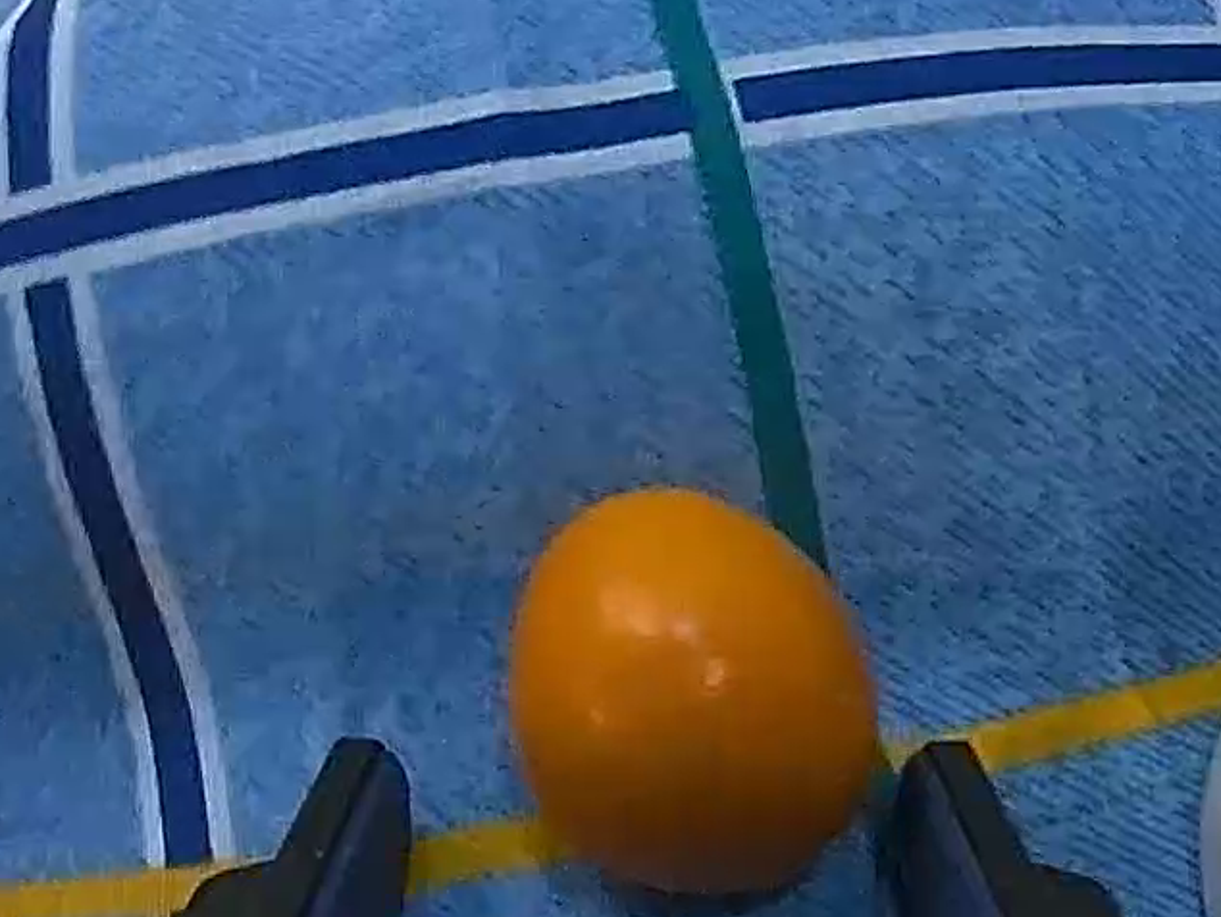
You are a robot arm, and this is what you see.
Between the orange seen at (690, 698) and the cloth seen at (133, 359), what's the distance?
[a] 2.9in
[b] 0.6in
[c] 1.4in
[a]
